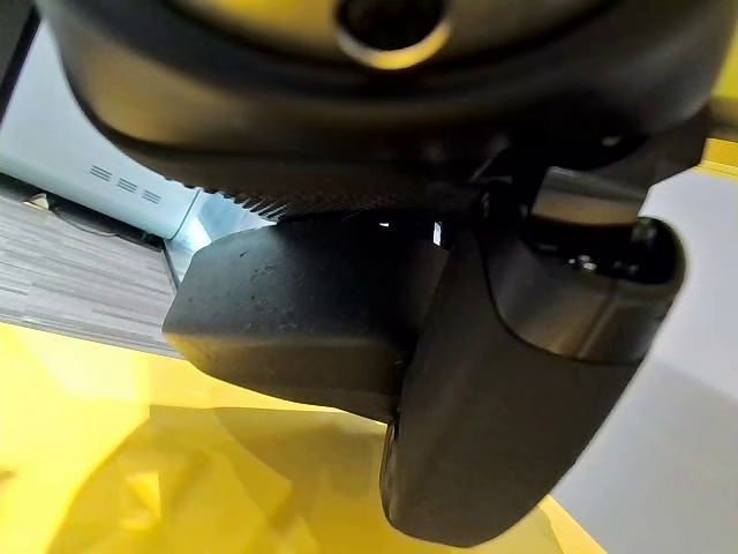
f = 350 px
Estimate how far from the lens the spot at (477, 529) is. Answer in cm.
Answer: 8.8 cm
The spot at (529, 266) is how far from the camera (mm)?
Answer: 53 mm
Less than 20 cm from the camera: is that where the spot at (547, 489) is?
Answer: Yes
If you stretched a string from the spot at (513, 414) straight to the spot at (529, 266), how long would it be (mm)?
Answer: 28 mm
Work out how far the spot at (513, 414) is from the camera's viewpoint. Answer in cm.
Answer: 6.3 cm
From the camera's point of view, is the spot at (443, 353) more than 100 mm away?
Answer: No
